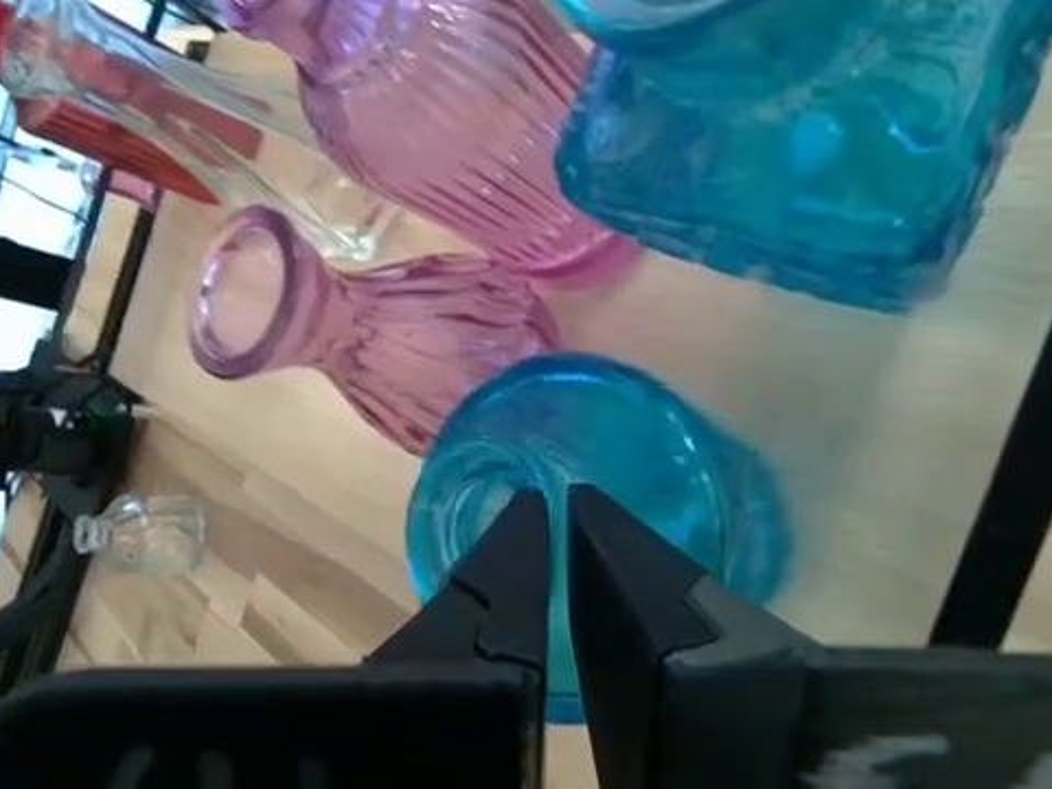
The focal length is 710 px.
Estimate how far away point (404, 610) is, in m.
0.44
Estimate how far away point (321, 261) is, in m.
0.15
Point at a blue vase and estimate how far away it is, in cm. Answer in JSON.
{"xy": [792, 128], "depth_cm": 10.3}
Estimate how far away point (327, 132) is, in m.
0.16
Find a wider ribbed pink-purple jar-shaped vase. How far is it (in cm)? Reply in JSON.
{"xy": [437, 77], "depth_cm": 14.7}
